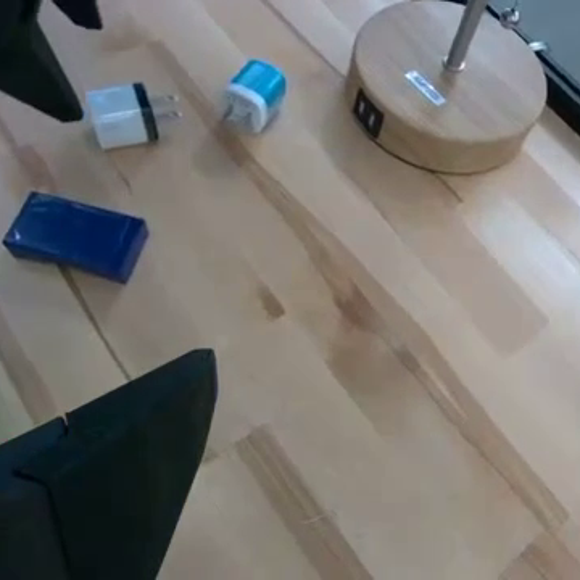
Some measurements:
What's the range from the camera to the dark blue block at [66, 232]? About 27.4 cm.
How long is the dark blue block at [66, 232]? About 6.4 cm.
How wide does the dark blue block at [66, 232] measure? About 3.5 cm.
